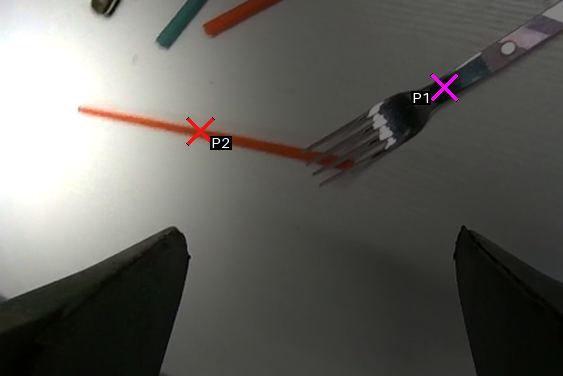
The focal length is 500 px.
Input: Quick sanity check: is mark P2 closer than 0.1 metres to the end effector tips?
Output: No
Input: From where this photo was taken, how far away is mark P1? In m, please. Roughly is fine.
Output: 0.25
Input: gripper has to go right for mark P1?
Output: Yes
